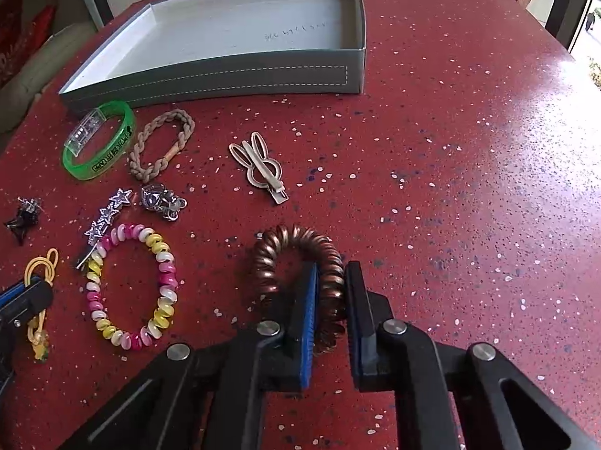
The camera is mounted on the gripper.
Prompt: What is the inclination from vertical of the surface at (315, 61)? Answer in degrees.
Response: 1

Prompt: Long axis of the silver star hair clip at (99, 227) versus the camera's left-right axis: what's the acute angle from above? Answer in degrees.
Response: 66

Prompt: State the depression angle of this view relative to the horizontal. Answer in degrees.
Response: 63

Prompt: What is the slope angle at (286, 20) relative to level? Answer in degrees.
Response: 0

